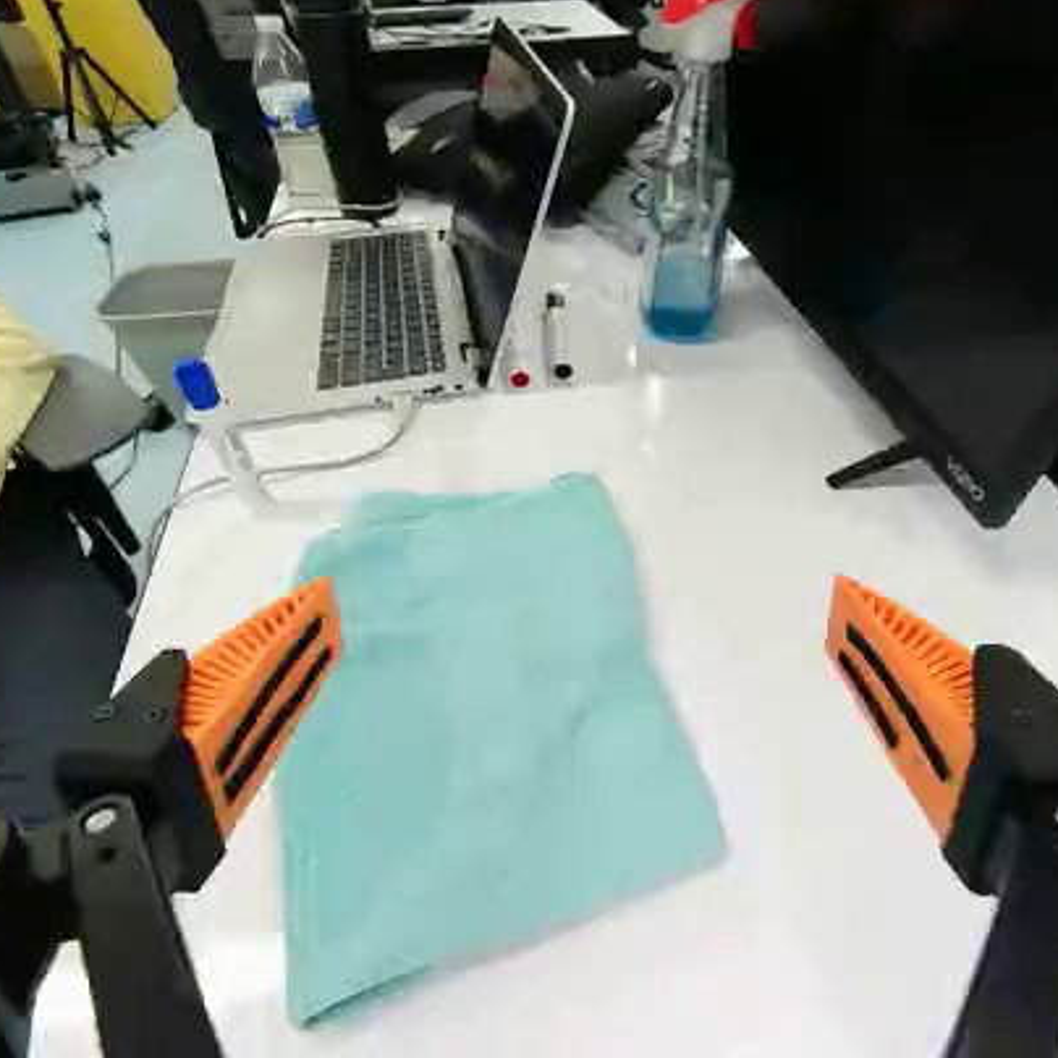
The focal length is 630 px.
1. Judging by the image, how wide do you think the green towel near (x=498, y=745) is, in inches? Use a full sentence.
The physical width of the green towel near (x=498, y=745) comes out to 7 inches.
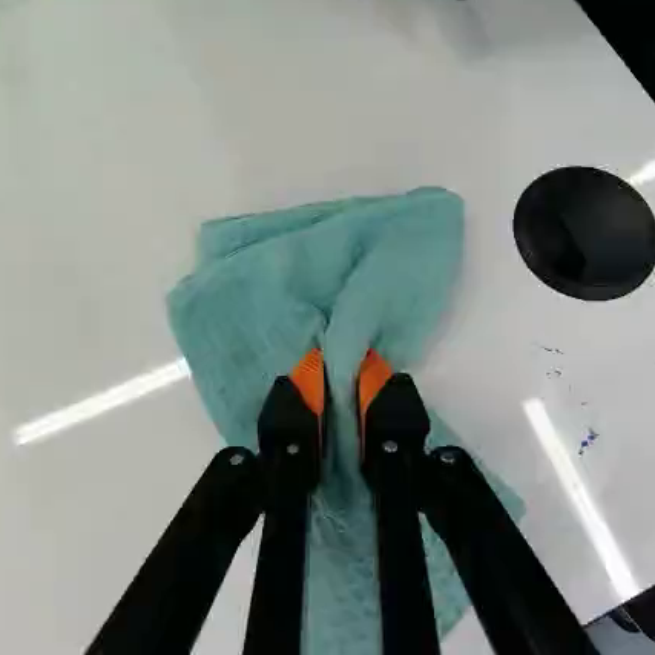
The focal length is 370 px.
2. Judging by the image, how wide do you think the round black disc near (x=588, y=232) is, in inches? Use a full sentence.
The physical width of the round black disc near (x=588, y=232) comes out to 4 inches.
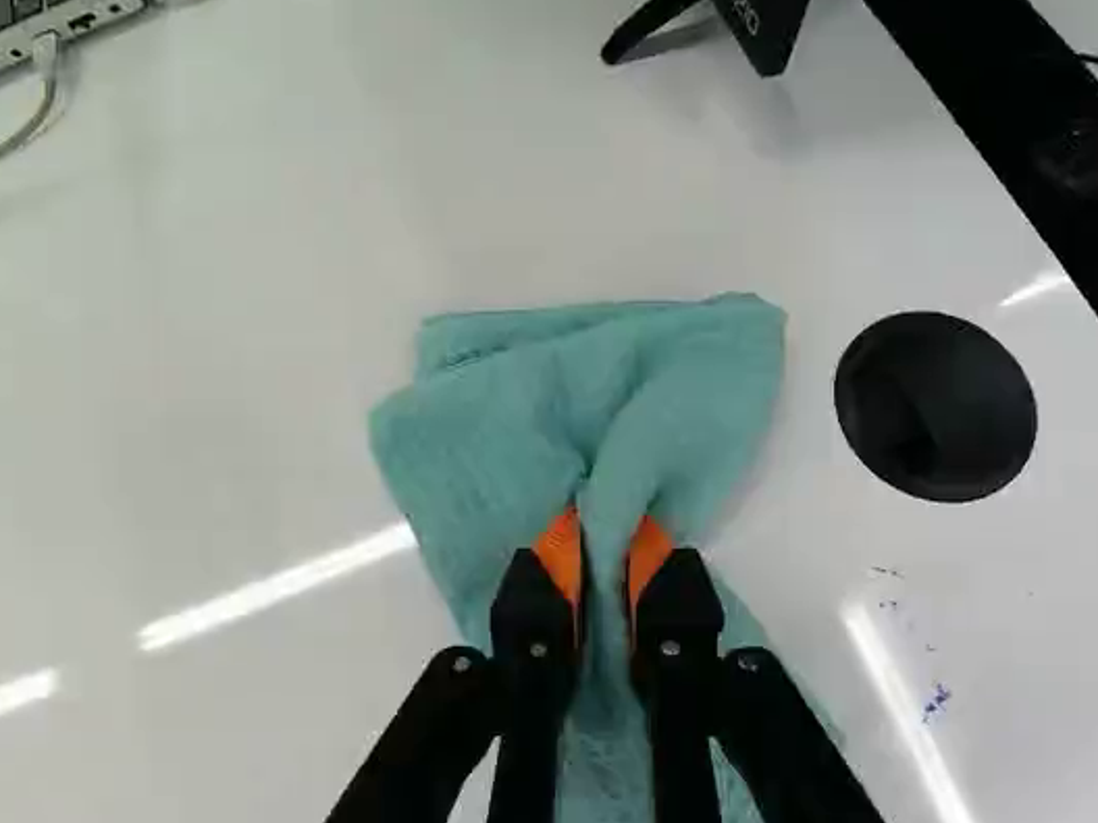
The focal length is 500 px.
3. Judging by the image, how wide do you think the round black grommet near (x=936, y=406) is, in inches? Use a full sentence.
The physical width of the round black grommet near (x=936, y=406) comes out to 4 inches.
